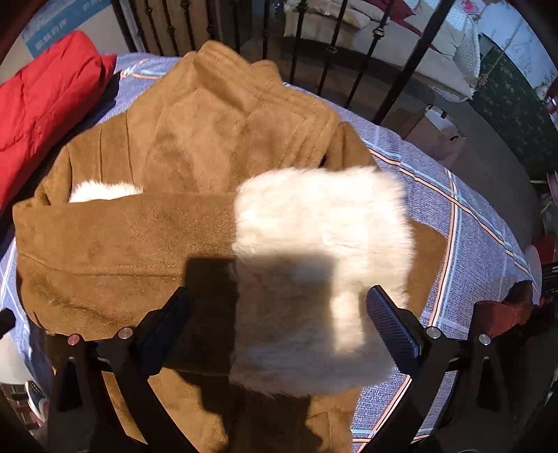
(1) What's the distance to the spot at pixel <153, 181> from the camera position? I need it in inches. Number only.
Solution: 7.1
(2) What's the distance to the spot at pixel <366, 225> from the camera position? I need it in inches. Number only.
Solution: 4.9
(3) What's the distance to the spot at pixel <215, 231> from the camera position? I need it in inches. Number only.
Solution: 5.3
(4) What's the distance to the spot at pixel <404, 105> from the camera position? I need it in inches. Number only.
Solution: 34.5
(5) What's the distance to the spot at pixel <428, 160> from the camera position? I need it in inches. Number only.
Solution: 9.5
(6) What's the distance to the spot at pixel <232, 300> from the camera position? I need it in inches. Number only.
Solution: 4.9
